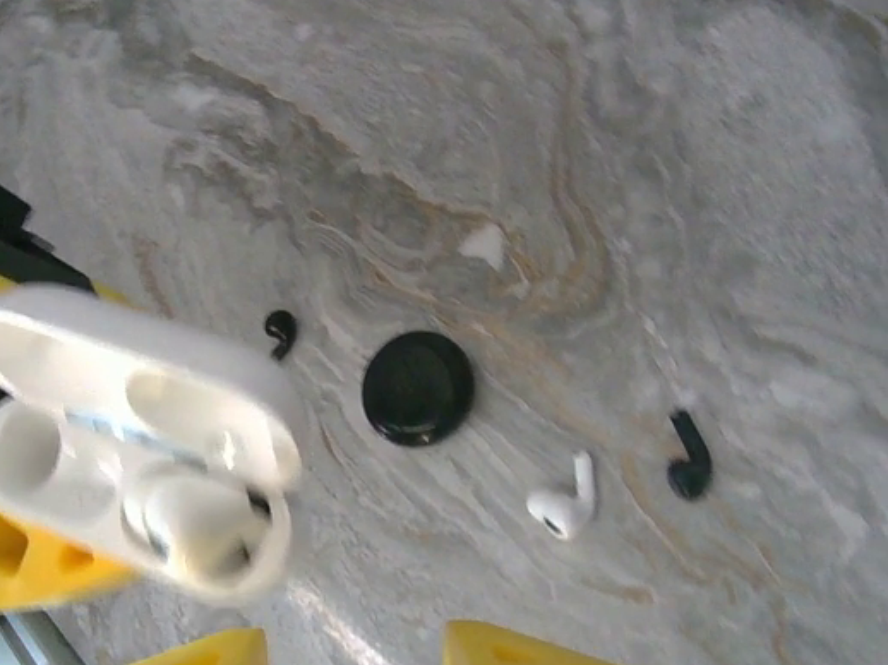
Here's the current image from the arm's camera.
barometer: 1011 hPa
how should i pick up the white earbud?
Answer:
gently, by its stem
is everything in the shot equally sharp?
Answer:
no, the open white case close to the camera is blurrier than the things lying on the surface.
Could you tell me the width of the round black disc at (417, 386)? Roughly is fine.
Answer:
5 centimetres
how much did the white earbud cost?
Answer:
can't tell from a photo
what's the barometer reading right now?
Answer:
the barometer reads 1011 hPa.
